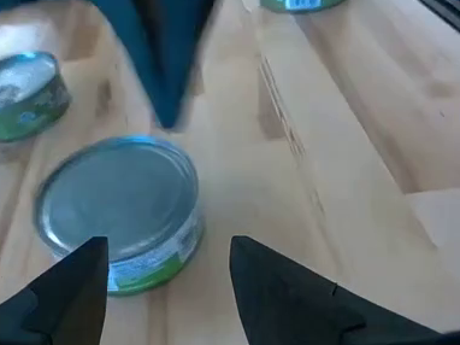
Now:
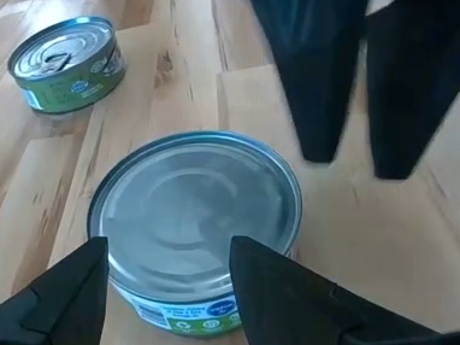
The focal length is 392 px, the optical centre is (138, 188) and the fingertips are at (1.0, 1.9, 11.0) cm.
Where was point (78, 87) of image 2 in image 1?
[26, 117]
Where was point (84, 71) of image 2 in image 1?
[31, 103]
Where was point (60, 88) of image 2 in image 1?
[9, 119]
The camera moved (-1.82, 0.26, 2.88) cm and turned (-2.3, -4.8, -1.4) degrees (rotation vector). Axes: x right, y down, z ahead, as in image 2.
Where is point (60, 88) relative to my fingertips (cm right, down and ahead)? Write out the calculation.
Match in image 1: (9, 119)
Lens distortion: small, but the shift is too small to rely on once the turn is undone
Estimated depth ≈ 27.2 cm
Right of the camera = (x − centre x) × depth / focal length = (60 − 138) × 27.2 / 392 = -5.4 cm
Down from the camera = (y − centre y) × depth / focal length = (88 − 188) × 27.2 / 392 = -6.9 cm
From the fingertips = (right, down, depth) − fingertips = (-5.4, -6.9, 27.2) − (1.0, 1.9, 11.0) = (-6.4, -8.8, 16.2) cm
Between the fingers? no
